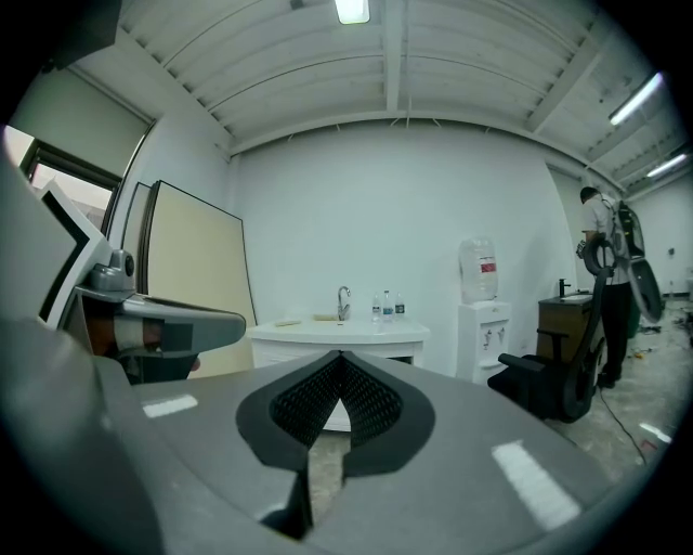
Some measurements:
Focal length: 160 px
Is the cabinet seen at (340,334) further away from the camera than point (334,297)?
no

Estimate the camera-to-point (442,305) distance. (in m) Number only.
1.18

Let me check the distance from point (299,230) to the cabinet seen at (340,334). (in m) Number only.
1.02

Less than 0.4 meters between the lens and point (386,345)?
no

